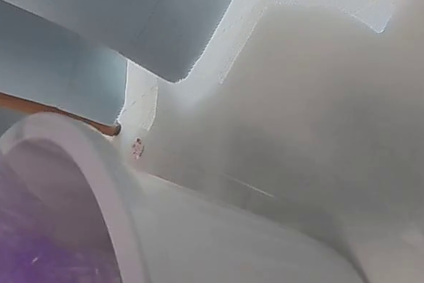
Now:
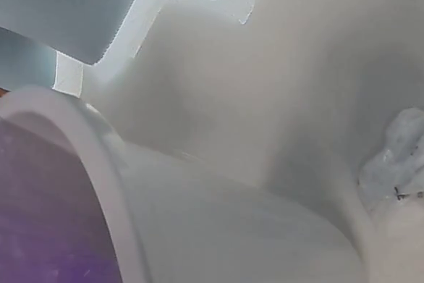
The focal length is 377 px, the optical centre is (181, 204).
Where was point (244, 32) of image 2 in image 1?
[392, 42]
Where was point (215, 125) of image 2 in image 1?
[353, 169]
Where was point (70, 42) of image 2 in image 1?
[146, 49]
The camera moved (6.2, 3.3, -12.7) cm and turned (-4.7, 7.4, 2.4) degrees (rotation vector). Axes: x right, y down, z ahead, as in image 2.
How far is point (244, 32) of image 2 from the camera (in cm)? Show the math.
In image 1: (392, 42)
Lens distortion: too large to triangulate
Depth ≈ 41.6 cm
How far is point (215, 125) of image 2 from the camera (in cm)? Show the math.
In image 1: (353, 169)
Lens distortion: too large to triangulate
Depth ≈ 43.4 cm
